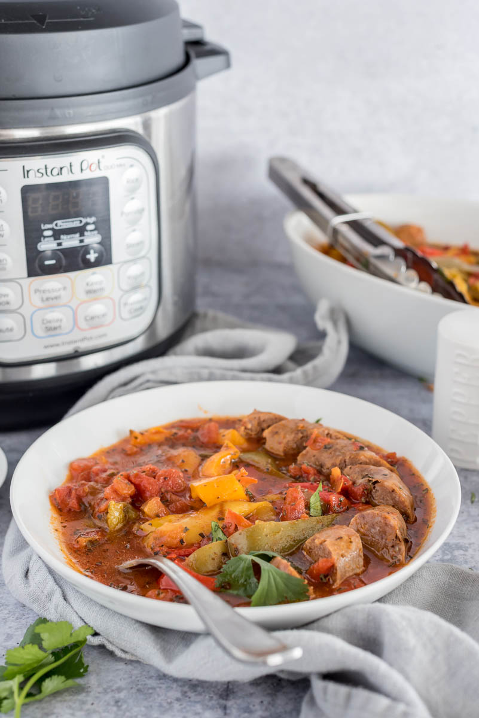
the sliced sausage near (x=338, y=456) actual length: 2 inches.
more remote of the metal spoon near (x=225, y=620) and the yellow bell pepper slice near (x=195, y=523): The yellow bell pepper slice.
